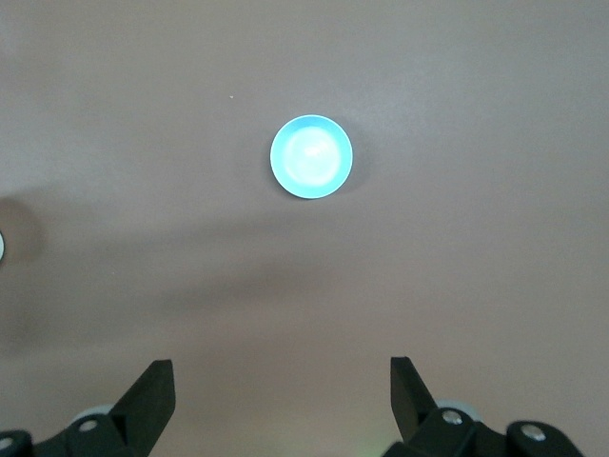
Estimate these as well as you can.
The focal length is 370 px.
For the blue bowl at <311, 151>, the width is 12.2 cm.
The estimated depth of the blue bowl at <311, 151> from the camera is 56.7 cm.
